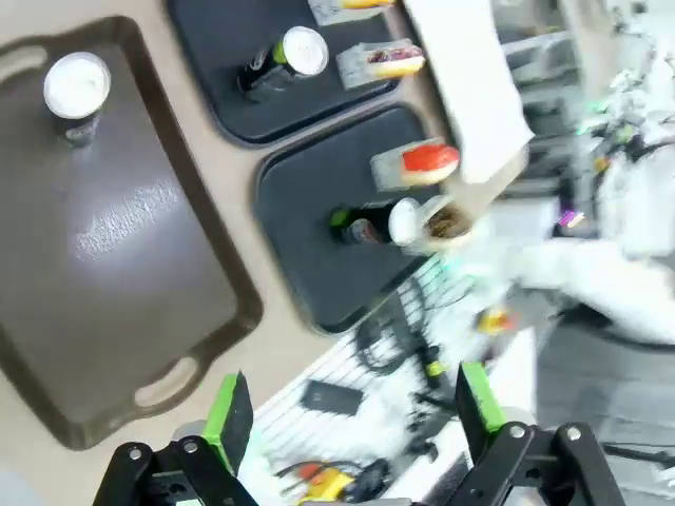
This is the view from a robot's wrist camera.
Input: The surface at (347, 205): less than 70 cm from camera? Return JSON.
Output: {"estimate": true}
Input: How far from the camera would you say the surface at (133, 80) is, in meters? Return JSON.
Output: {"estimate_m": 0.333}
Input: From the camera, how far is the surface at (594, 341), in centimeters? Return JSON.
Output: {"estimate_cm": 308.3}
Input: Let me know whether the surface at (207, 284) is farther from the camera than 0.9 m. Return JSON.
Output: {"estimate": false}
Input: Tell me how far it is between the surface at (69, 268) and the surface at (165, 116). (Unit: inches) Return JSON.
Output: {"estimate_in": 7.2}
